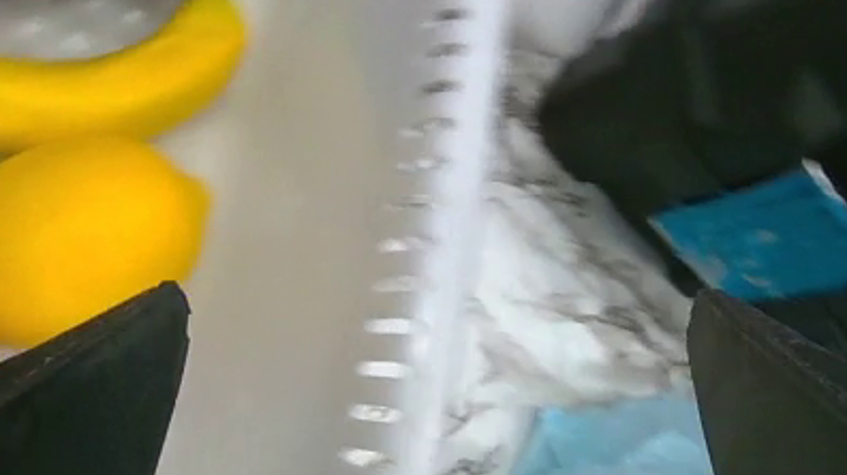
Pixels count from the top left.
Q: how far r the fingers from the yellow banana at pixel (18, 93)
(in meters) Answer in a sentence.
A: The distance separating the yellow banana at pixel (18, 93) from the fingertips is 0.203 m.
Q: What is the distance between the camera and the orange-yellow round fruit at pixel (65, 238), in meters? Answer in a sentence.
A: The depth of the orange-yellow round fruit at pixel (65, 238) is 0.269 m.
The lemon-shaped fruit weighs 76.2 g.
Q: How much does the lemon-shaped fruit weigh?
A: The lemon-shaped fruit weighs 76.2 g.
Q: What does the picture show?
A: A blurry close-up shows two yellow fruits in a white slotted basket on a marbled surface, with black and blue items beside it.
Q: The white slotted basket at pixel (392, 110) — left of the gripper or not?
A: yes
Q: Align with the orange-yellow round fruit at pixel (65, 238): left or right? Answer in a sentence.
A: The orange-yellow round fruit at pixel (65, 238) lies to the gripper's left.
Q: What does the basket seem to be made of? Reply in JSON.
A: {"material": "plastic"}
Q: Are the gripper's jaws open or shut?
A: The gripper's jaws are open.
